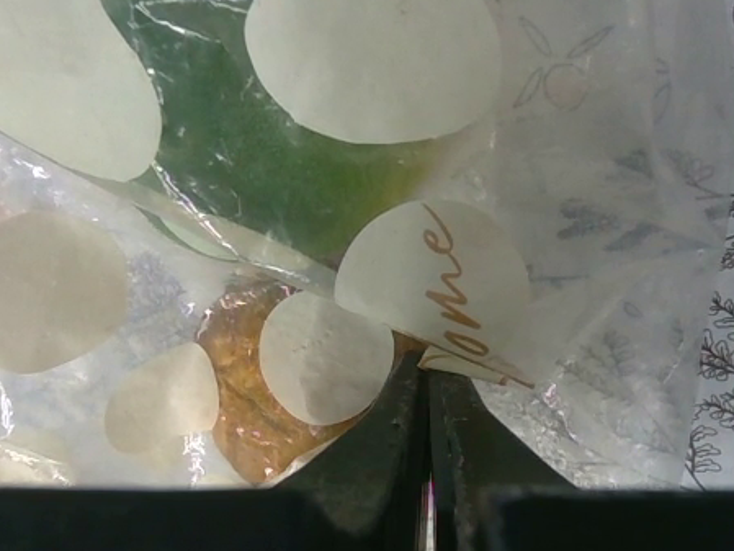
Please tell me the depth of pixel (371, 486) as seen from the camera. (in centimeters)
Around 7.9 cm.

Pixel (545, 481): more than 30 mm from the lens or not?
Yes.

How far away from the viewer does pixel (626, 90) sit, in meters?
Around 0.132 m.

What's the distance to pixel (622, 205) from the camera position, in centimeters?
Around 13.9 cm.

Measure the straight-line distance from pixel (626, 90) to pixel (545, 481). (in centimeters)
Around 8.4 cm.

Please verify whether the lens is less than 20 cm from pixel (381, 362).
Yes.

